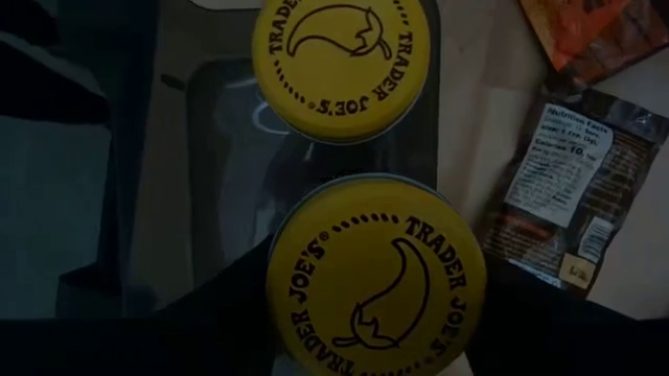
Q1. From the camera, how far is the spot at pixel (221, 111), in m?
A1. Approximately 0.200 m.

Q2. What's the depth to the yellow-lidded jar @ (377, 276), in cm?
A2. Depth: 7.2 cm.

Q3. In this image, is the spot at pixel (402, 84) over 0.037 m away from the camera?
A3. Yes

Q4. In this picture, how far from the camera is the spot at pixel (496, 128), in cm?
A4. Roughly 19.7 cm.

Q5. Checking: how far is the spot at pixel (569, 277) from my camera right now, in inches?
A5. It's 7.4 in away.

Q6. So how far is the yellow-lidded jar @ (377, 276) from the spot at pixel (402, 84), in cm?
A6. I get 4.3 cm.

